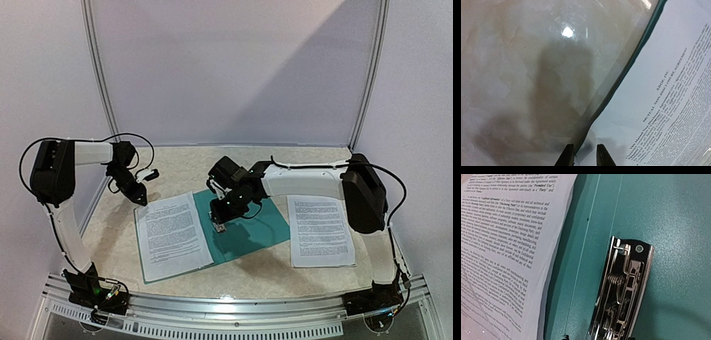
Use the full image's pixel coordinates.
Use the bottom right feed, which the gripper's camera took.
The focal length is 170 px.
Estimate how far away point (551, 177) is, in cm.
14.7
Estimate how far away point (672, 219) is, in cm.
12.1
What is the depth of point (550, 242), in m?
0.143
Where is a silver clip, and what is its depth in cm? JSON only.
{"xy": [622, 299], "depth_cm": 12.2}
